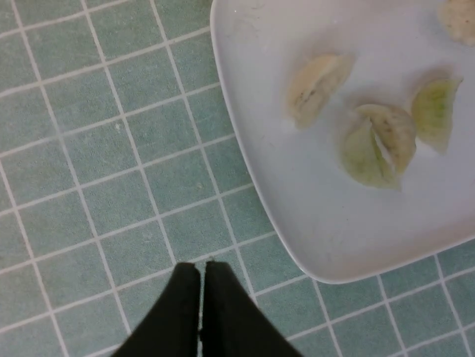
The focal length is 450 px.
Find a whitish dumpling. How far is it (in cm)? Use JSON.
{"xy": [322, 76], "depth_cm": 31.4}
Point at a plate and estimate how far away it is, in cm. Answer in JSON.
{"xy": [356, 229], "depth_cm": 33.4}
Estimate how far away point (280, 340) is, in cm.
7.9
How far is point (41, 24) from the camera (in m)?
0.325
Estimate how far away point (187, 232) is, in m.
0.332
